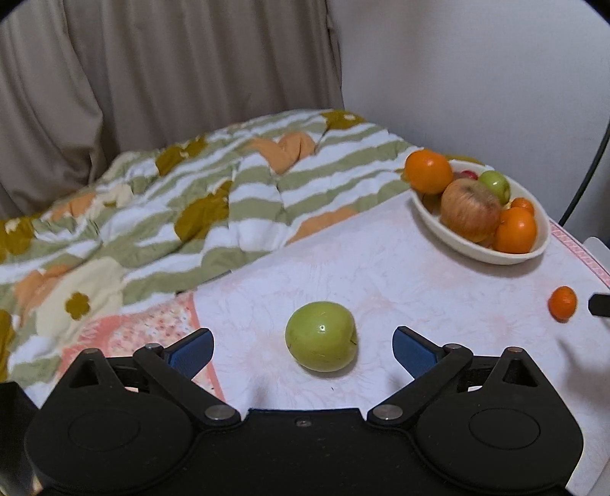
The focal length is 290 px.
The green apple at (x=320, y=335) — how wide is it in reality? 5.3 cm
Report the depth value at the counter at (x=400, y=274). 27.7 cm
